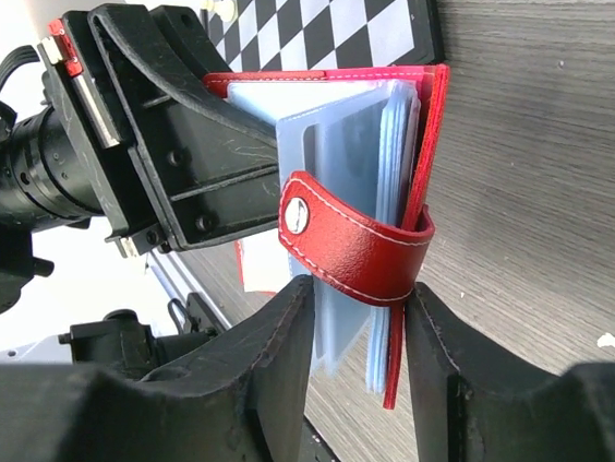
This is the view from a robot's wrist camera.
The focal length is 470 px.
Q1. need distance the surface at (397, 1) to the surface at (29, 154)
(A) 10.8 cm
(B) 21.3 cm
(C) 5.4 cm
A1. B

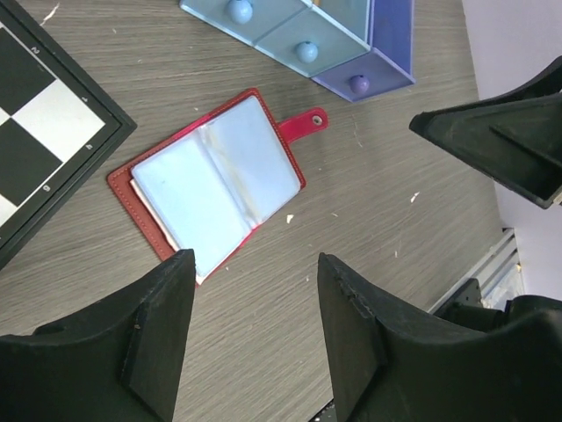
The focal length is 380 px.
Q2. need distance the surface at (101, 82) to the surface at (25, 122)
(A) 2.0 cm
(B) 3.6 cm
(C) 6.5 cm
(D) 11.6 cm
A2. C

